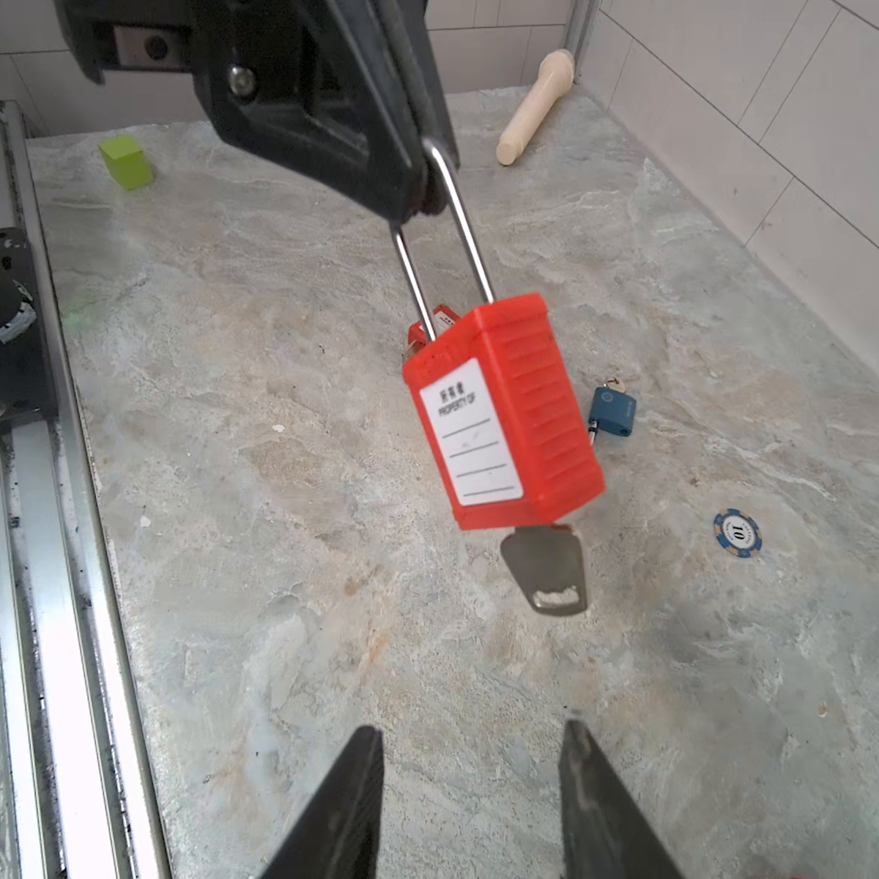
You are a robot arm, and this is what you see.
Out of the red padlock seen at (512, 411) and the chip, the one positioned closer to the gripper's fingertips is the red padlock.
depth from camera, the red padlock seen at (512, 411) vs the blue padlock seen at (613, 411): closer
The gripper lines up with the blue padlock seen at (613, 411) by moving to the right.
